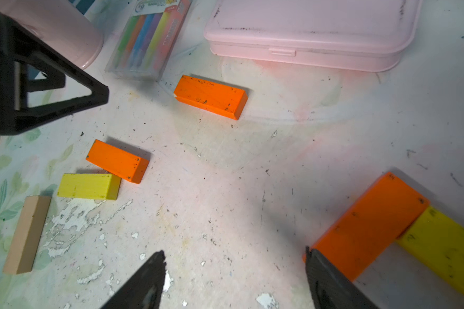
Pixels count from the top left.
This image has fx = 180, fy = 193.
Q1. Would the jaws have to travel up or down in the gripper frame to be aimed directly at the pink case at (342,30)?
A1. up

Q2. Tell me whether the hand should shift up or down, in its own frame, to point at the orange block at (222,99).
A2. up

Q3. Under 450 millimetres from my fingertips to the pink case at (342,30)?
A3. Yes

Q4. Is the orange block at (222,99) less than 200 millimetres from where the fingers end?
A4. Yes

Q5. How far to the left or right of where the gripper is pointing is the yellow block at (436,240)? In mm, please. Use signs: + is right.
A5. 130

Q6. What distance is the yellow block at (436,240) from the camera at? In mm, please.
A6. 112

